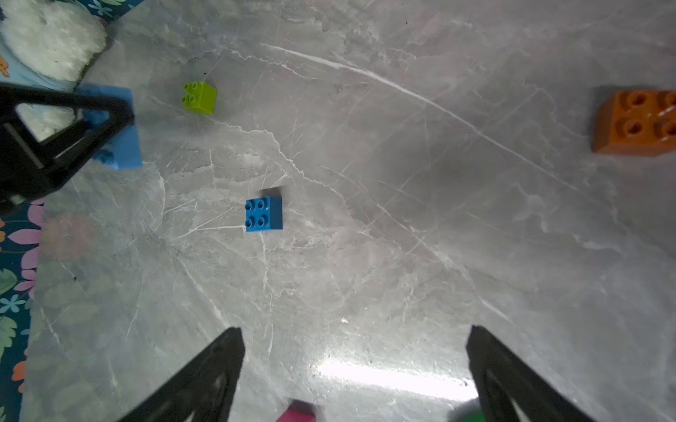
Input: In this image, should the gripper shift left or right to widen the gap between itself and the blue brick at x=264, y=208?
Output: Right
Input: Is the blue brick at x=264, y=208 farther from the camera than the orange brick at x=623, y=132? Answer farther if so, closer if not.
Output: Farther
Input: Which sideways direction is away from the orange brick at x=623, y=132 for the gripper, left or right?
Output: Left
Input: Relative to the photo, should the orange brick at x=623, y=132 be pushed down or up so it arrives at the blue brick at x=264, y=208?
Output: Down
